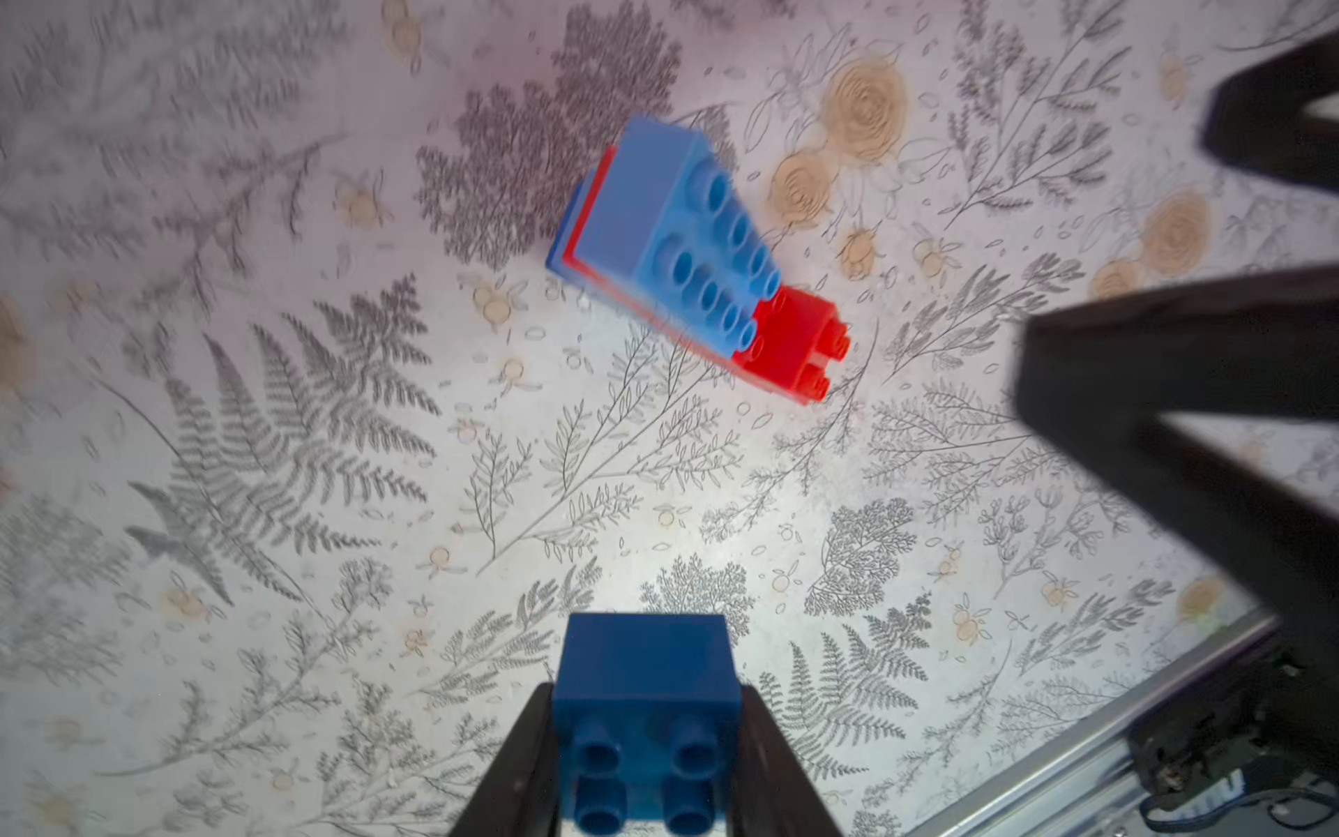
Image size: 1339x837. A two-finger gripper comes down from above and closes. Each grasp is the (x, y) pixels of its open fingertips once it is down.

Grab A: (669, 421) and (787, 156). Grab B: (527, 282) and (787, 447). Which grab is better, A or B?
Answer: A

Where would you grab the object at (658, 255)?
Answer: [[692, 390], [785, 216]]

